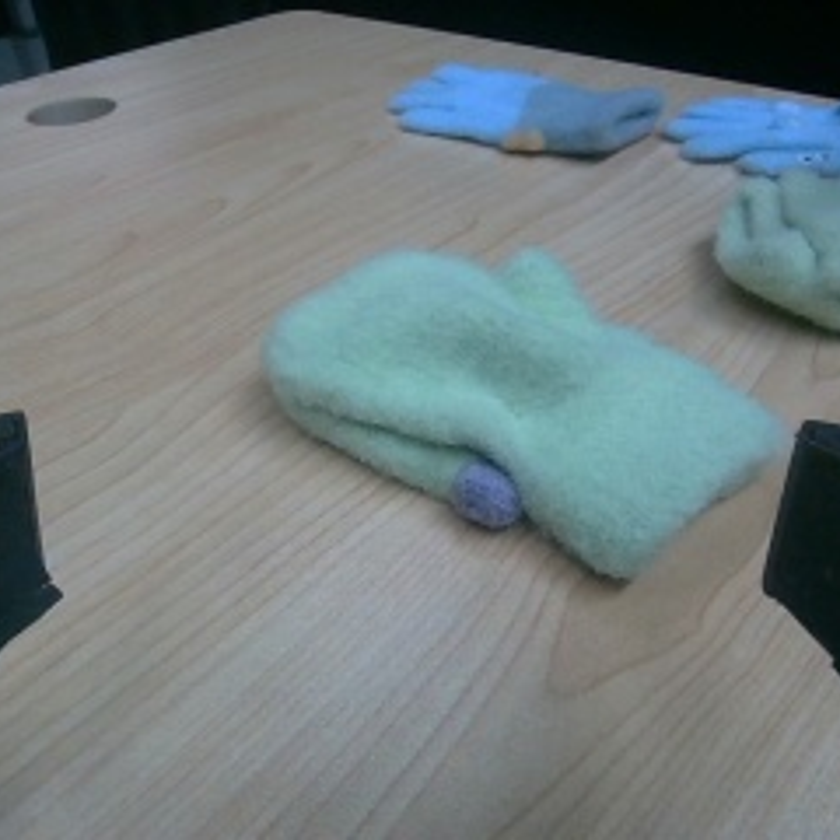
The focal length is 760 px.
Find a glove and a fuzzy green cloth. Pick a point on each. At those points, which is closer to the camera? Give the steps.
Glove: pixel (505, 110), depth ≈ 35.6 cm
Fuzzy green cloth: pixel (449, 362), depth ≈ 18.0 cm
Depths: 18.0 < 35.6
Answer: fuzzy green cloth
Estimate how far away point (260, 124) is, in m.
0.39
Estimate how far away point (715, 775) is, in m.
0.13
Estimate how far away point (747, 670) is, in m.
0.14
